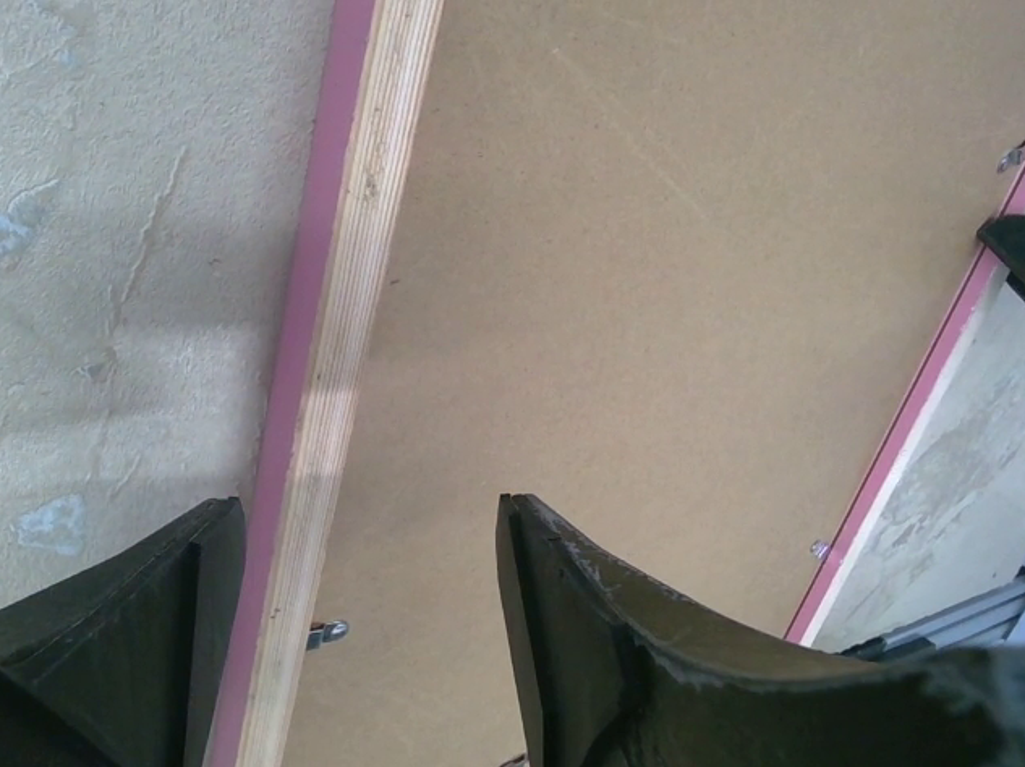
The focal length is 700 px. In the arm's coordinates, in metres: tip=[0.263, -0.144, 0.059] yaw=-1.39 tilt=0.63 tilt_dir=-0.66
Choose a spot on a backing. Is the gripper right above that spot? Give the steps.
Backing: at (684, 288)
Spot straight below the gripper: (311, 438)
Gap right in the picture ≈ 0.140 m
Gap up in the picture ≈ 0.019 m
Picture right, in the arm's axes = (cos(yaw), sin(yaw)) = (cos(-1.39), sin(-1.39)) = (0.180, -0.984)
Picture up, in the arm's axes = (-sin(yaw), cos(yaw)) = (0.984, 0.180)
Move = gap right × picture right + gap up × picture up = 0.140 × (0.180, -0.984) + 0.019 × (0.984, 0.180) = (0.044, -0.134) m
Target = tip + move = (0.263, -0.144) + (0.044, -0.134) = (0.307, -0.278) m
Distance to move = √(0.044² + (-0.134)²) = 0.141 m
Lined up (within 0.02 m)? 0.141 ≥ 0.02, so no
